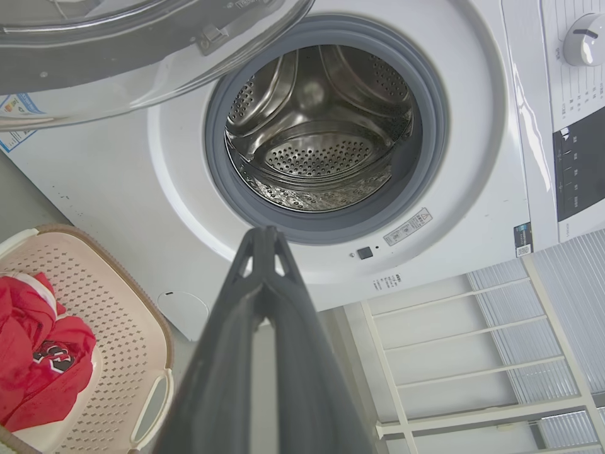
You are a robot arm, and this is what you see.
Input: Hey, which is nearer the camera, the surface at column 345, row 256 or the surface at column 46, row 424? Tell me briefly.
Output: The surface at column 46, row 424 is nearer.
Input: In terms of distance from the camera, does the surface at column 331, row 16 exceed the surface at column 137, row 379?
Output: No
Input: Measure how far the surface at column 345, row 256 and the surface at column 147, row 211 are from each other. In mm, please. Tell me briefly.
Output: They're about 350 mm apart.
